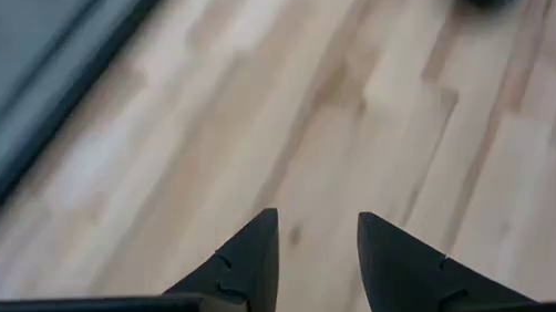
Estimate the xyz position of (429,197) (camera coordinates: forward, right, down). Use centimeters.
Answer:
(32.1, 13.8, 3.8)

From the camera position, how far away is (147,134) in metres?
0.381

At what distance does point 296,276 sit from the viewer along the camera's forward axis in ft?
1.022

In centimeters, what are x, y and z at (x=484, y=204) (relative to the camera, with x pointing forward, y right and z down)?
(31.3, 18.5, 4.3)

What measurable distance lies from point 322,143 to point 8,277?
1.075ft

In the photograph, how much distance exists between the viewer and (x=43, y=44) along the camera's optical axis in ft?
1.491

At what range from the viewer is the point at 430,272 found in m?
0.067

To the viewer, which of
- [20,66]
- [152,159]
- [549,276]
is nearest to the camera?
[549,276]

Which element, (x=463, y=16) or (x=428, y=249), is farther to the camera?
(x=463, y=16)

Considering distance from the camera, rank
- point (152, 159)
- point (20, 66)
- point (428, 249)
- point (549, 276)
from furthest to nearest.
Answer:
point (20, 66), point (152, 159), point (549, 276), point (428, 249)

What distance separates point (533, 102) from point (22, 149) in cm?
51.9

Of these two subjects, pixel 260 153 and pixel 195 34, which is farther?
pixel 195 34

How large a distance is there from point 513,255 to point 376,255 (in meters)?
0.277

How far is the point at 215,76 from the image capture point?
39.7cm

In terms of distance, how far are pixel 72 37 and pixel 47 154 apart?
0.160m

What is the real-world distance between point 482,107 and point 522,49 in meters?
0.084

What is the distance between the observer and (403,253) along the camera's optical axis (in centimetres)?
7.6

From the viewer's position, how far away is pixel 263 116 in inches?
14.67

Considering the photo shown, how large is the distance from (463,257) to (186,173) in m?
0.266

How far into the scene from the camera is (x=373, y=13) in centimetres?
40.2

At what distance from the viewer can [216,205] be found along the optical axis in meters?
0.345

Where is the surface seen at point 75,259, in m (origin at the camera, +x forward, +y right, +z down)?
(0.342, -0.192, 0.098)
